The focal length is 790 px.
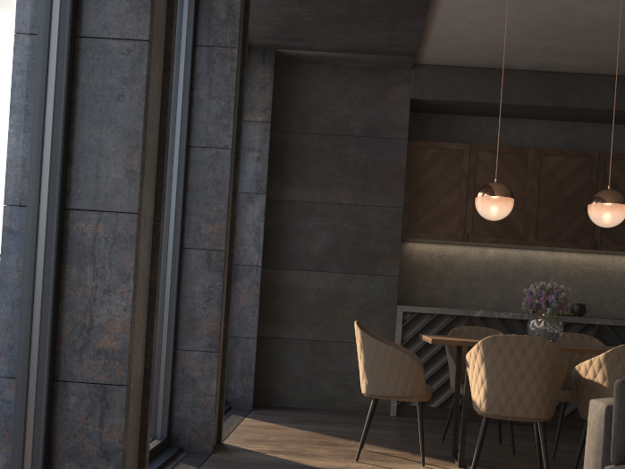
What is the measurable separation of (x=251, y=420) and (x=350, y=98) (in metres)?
2.92

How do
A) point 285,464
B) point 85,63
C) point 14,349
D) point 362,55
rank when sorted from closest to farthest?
point 14,349 < point 85,63 < point 285,464 < point 362,55

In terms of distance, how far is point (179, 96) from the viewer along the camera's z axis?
4638 mm

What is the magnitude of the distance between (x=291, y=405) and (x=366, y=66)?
9.92 feet

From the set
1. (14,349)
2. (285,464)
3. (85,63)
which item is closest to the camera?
(14,349)

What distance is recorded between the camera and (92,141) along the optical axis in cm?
281

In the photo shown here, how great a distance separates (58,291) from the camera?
2757 millimetres

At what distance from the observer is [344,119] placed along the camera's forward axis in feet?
23.0

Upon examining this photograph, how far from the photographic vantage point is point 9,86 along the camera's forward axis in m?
2.42

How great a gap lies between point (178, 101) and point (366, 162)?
2.64 m

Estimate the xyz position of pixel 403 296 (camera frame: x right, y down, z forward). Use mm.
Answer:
(850, 579, 7319)

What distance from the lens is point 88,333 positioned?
2753 millimetres

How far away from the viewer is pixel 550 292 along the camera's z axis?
481cm

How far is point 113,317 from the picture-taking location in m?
2.75

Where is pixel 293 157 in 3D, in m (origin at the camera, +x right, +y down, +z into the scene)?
(-0.16, -0.67, 6.99)

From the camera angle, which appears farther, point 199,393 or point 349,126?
point 349,126

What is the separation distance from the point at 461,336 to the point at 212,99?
218 centimetres

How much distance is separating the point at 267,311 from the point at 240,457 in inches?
96.2

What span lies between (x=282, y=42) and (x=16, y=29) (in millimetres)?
4240

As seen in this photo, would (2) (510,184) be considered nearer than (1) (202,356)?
No

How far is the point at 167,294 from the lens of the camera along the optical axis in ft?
15.0

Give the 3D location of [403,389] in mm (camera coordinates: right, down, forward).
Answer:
(540, 917, 4602)

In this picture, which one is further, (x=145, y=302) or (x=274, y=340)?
(x=274, y=340)
